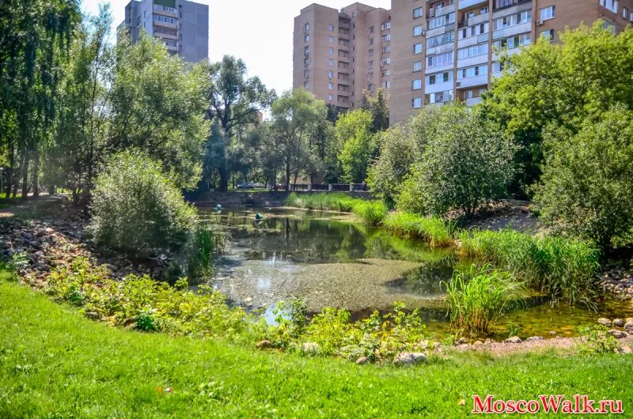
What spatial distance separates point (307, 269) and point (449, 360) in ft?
39.1

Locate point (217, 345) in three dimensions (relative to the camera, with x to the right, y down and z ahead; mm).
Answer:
(-1597, 2200, 7391)

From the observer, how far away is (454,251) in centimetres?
2400

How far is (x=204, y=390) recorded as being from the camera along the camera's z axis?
5.38 m

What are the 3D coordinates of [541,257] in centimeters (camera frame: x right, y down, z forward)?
(780, 166, 1579)

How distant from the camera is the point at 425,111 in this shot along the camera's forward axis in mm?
41594

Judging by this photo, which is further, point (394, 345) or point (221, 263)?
point (221, 263)

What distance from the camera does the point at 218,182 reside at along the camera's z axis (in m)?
72.4

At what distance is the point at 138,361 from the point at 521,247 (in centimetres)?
1439

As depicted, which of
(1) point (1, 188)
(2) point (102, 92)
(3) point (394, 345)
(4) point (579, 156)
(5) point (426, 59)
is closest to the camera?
(3) point (394, 345)

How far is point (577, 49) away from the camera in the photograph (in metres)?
29.3

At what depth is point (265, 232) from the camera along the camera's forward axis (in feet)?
106

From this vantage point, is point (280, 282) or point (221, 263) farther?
point (221, 263)

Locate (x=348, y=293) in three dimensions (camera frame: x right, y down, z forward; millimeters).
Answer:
(1043, 2742, 14836)

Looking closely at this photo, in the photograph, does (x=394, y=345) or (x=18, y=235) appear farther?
(x=18, y=235)

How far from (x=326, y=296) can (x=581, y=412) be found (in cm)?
953

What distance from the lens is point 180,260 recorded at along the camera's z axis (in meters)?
19.1

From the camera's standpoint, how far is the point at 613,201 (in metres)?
16.7

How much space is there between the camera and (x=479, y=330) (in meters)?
11.0

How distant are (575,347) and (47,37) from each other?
1931 cm

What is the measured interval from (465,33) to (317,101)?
2063 centimetres

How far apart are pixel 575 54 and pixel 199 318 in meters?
30.2

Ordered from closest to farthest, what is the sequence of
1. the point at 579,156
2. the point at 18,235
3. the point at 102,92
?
1. the point at 18,235
2. the point at 579,156
3. the point at 102,92
